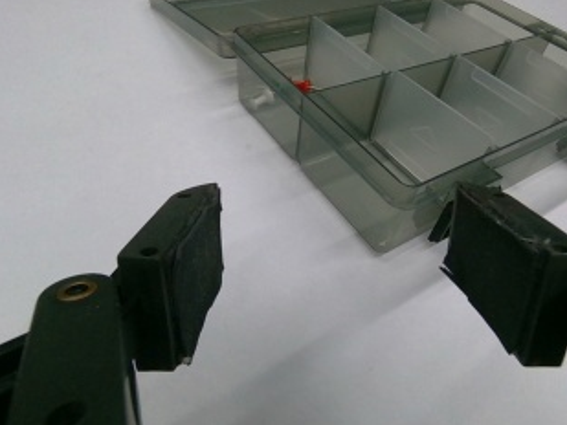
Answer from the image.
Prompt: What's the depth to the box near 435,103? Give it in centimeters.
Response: 16.5 centimeters.

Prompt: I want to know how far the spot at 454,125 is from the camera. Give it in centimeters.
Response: 16.0 centimeters.

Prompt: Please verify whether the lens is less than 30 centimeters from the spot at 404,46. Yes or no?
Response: Yes.

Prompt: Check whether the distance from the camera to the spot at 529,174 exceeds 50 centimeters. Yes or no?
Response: No.

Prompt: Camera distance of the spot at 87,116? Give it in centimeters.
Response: 20.8 centimeters.

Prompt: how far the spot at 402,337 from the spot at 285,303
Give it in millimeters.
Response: 43 millimeters.

